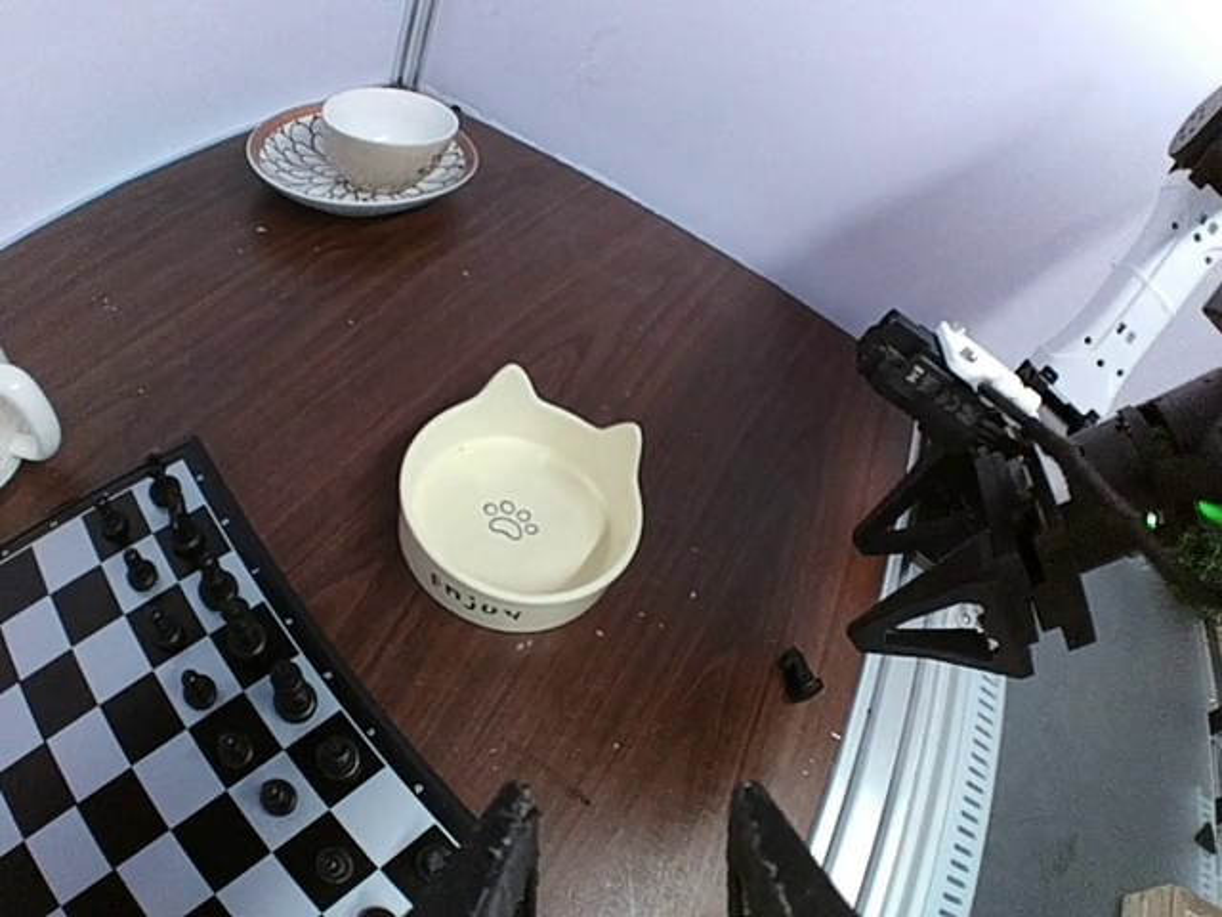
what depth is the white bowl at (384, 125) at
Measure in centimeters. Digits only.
48.6
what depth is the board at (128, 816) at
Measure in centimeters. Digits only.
18.0
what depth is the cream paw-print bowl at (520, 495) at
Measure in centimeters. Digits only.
35.5
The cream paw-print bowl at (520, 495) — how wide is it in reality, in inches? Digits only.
5.0
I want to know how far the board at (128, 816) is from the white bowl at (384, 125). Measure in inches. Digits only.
21.4
